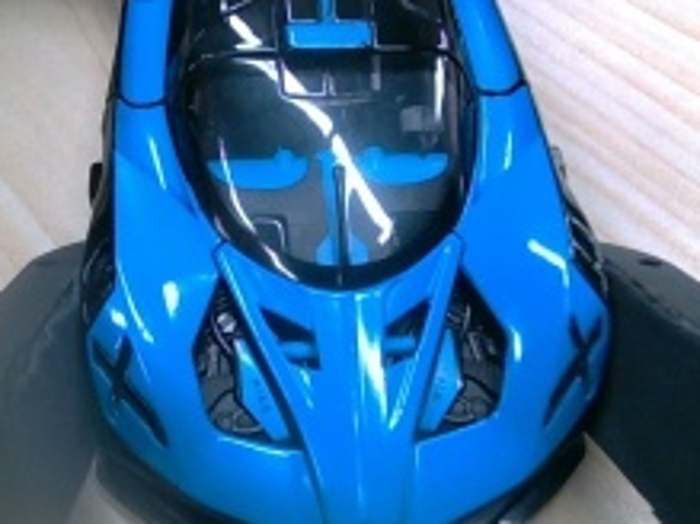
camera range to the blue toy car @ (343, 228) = 3 inches.
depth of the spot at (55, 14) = 5 inches.
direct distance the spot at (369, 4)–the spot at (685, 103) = 3 inches.
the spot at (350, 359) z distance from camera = 3 inches.
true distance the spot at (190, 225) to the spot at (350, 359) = 1 inch.
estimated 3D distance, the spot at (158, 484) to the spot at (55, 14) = 4 inches.
